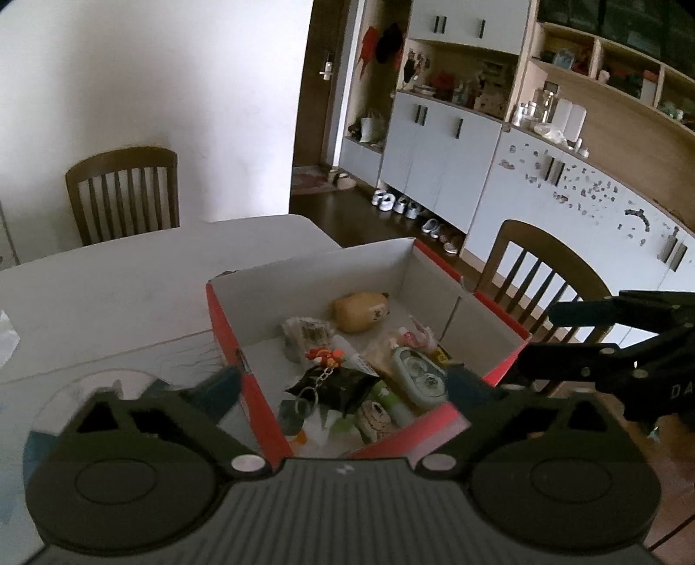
Work out how far the pale green roller @ (417, 374) is from the camera's viewpoint. Report lengths in metres. Just the number.
0.329
Can you tell how far the spot at (488, 452) is from the camera? Report lengths in metres. Just the number.
0.064
From where this photo was taken, how far away is the tan plush toy @ (361, 311)? Report lengths in metres. Just the number.
0.385
what depth is the box @ (439, 265) at
Report lengths in metres. Just the number.
0.401
am i right that the spot at (315, 215) is further from camera than the dark packet @ (343, 387)
Answer yes or no.
yes
Which sits in front relative to the camera, the spot at (109, 314) or the spot at (265, 173)?
spot at (109, 314)
Depth to the spot at (148, 351), please. Report lengths in metres. Just the number.
0.342
distance camera the spot at (456, 220)
Report lengths in metres. Just the number.
2.080
